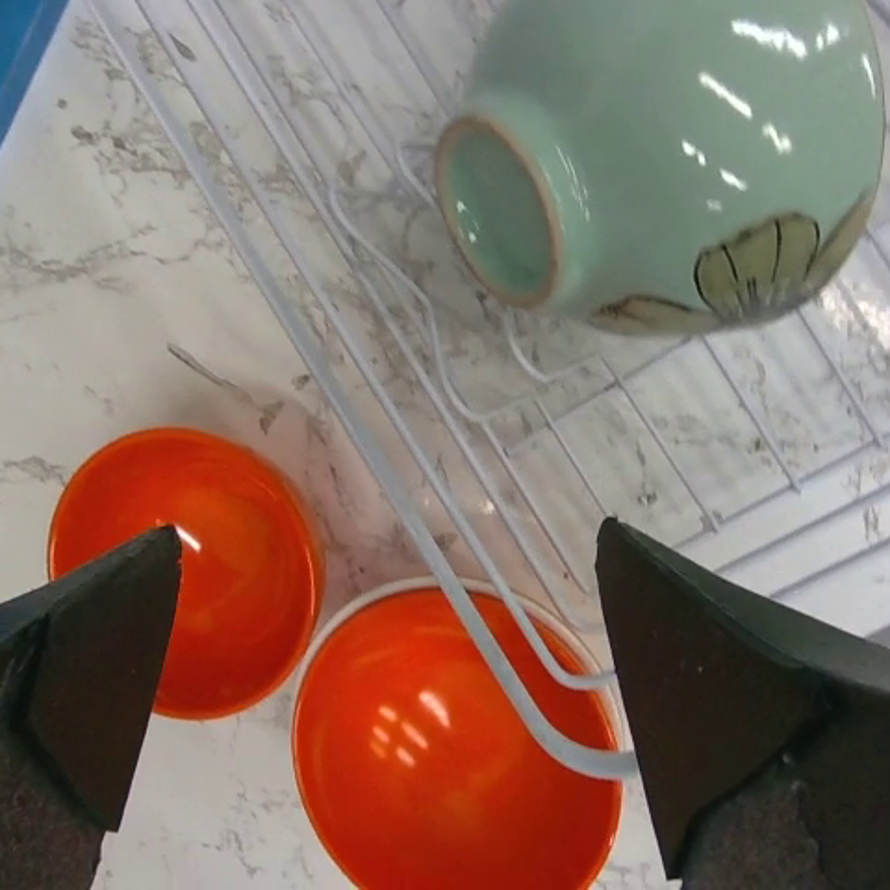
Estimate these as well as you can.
**Question:** To get the orange bowl at pixel <254, 573> more centred, should the arm rotate the camera a bit right?
**Answer:** no

**Question:** I want a half-size crop that excludes the part of the rack at pixel <761, 449>. Which half do I discard, right or left?
**Answer:** right

